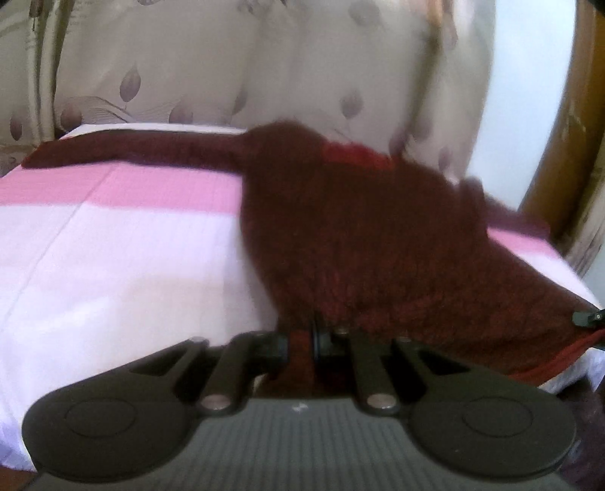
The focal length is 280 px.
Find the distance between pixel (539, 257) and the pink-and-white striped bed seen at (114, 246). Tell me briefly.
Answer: Looks like 0.685 m.
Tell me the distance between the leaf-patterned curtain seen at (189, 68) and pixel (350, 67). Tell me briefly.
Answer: About 0.357 m.
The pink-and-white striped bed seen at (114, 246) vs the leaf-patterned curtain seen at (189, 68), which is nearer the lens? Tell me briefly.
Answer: The pink-and-white striped bed is in front.
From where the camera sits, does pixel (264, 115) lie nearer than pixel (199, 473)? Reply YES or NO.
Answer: NO
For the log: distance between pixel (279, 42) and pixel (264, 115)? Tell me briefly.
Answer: Around 0.173 m.
